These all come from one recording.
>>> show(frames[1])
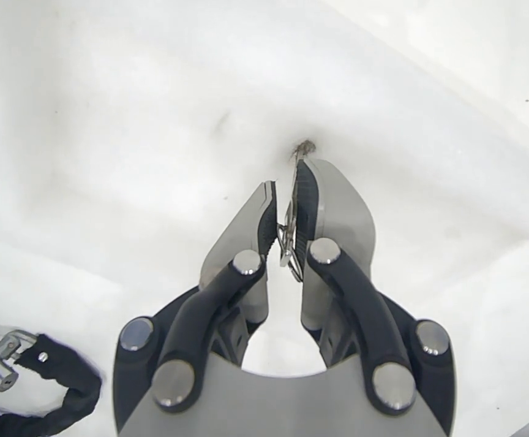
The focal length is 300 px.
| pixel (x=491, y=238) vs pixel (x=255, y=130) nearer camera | Pixel (x=255, y=130) |
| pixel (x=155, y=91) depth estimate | 14.9 cm |
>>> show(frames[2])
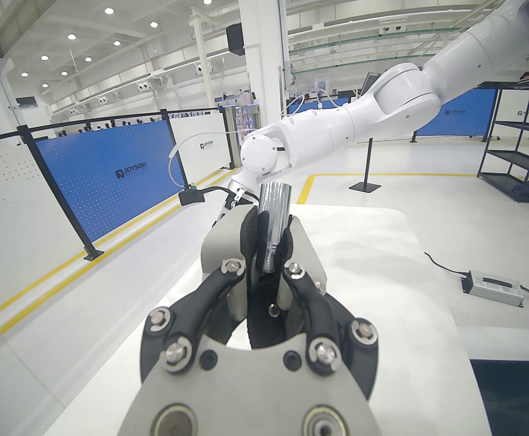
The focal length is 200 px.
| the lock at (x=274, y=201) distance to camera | 11.9 cm |
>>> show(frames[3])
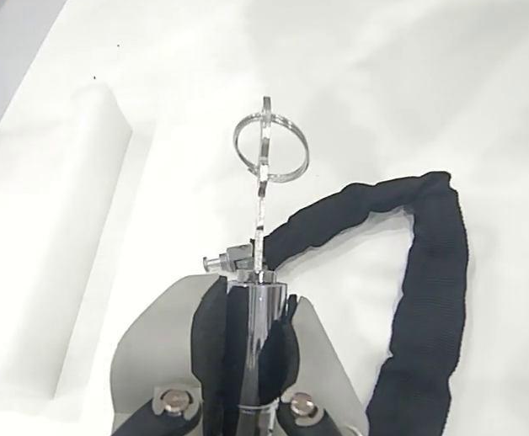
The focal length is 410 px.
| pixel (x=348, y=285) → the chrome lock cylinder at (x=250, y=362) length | 15.7 cm |
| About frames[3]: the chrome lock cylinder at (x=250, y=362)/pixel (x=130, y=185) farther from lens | Pixel (x=130, y=185) |
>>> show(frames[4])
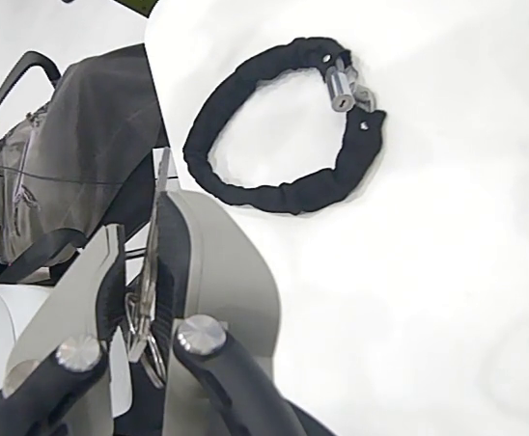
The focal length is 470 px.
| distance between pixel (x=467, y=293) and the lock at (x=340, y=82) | 20.2 cm |
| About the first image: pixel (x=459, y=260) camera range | 21.0 cm |
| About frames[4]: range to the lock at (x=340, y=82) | 42.9 cm |
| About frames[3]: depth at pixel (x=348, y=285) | 25.2 cm |
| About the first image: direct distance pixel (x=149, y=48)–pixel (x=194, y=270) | 15.1 cm |
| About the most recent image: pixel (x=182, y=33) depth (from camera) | 64.2 cm |
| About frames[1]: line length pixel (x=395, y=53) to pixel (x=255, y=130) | 8.2 cm |
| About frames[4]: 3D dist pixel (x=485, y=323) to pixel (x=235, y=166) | 29.0 cm |
